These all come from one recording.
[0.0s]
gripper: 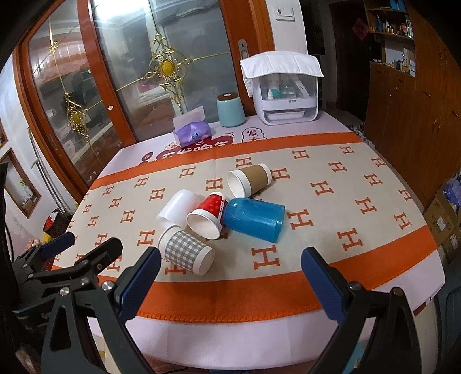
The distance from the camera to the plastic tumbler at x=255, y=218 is 30 centimetres.
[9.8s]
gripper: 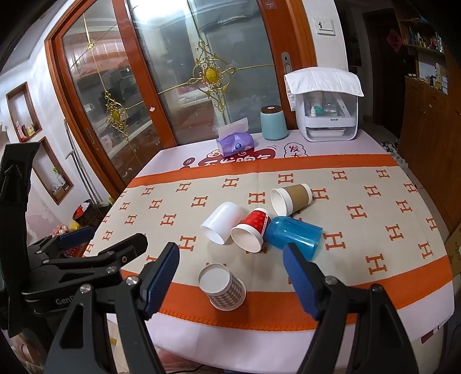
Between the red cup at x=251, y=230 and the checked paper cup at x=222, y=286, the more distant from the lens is the red cup.
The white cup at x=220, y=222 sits 38 centimetres from the camera.
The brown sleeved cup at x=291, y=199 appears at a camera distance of 38 centimetres.
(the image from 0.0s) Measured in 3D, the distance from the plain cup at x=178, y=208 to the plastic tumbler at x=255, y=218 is 16 centimetres.
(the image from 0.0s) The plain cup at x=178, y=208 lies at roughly 36 centimetres from the camera.
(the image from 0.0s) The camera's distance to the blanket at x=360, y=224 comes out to 30 centimetres.
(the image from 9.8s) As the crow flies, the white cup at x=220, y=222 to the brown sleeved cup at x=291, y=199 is 16 centimetres.
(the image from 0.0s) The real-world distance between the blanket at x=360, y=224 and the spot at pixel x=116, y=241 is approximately 41 centimetres.
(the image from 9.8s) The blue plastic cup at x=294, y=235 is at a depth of 31 centimetres.
